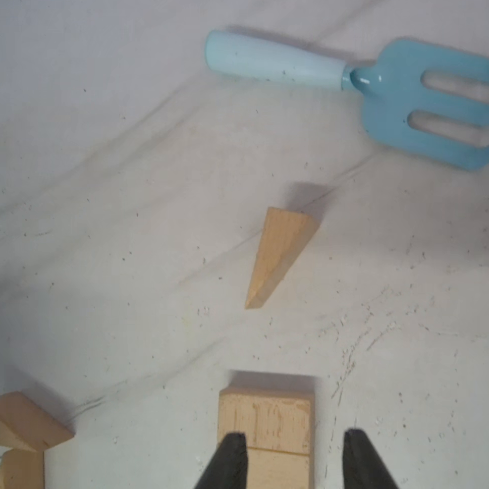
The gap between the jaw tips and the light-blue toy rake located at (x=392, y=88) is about 21.5 centimeters.
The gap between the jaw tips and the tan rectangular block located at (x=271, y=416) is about 12.4 centimeters.
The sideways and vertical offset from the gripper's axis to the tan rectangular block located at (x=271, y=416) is 1.4 centimeters to the left and 8.9 centimeters down.
